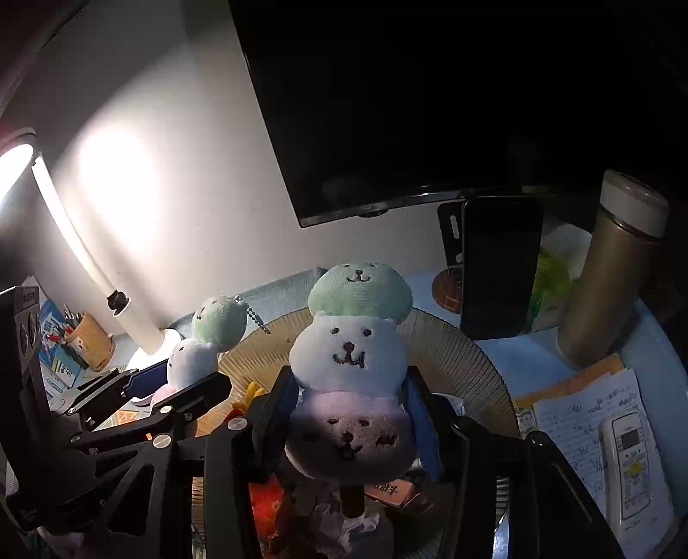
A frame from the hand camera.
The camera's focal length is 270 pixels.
Relative to the camera, the phone near <499, 267> sits at a depth of 21.7cm.
Between the spot at <176, 331> and the spot at <441, 181>, the nearer to the camera turns out to be the spot at <441, 181>.
The distance between the camera and the orange-red packet near <267, 495> comes out to 12.9cm.
When the monitor near <430, 108> and the round woven basket near <465, 344> are compared by camera distance, the farther is the round woven basket.
From where the picture was taken, the spot at <521, 367> is about 23.7cm away.
The segment joining the phone near <499, 267> and the spot at <312, 362> has a length of 20.1cm.
Looking at the spot at <312, 362> and the spot at <210, 257>, the one further back is the spot at <210, 257>.
